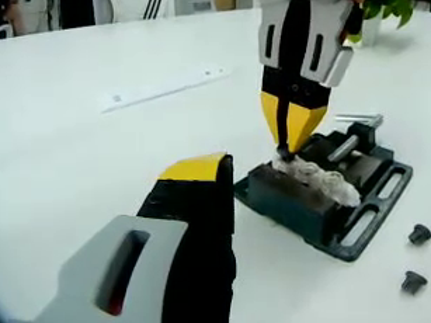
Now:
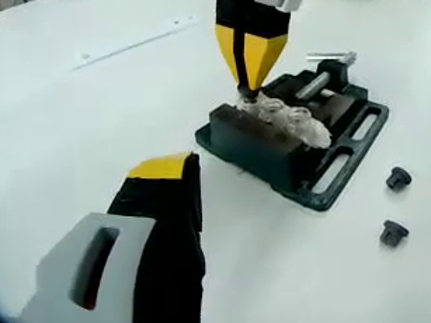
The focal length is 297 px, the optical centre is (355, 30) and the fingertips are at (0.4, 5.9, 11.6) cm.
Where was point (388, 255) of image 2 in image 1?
[408, 302]
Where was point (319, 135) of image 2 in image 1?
[350, 196]
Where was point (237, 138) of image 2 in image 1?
[273, 195]
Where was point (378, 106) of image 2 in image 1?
[403, 166]
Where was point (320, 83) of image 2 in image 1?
[350, 145]
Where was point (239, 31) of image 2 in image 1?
[283, 100]
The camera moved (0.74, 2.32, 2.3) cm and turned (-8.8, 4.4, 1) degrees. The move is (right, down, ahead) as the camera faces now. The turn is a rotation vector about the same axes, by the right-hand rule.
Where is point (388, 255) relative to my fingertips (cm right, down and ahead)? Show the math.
Same point in image 1: (408, 302)
Lens distortion: too large to triangulate
Estimated depth ≈ 15.6 cm
Right of the camera ≈ 2.2 cm
Down from the camera ≈ 15.1 cm
From the fingertips = (right, down, depth) - fingertips = (2.2, 15.1, 15.6) - (0.4, 5.9, 11.6) = (1.8, 9.2, 4.0) cm
Between the fingers? no
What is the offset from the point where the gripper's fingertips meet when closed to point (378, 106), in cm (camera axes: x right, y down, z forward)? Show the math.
Same point in image 1: (403, 166)
Lens distortion: too large to triangulate
Estimated depth ≈ 31.3 cm
Right of the camera = (x - centre x) * depth / focal length = (378 - 355) * 31.3 / 297 = 2.4 cm
Down from the camera = (y - centre y) * depth / focal length = (106 - 30) * 31.3 / 297 = 8.0 cm
From the fingertips = (right, down, depth) - fingertips = (2.4, 8.0, 31.3) - (0.4, 5.9, 11.6) = (2.0, 2.1, 19.7) cm
Between the fingers? no
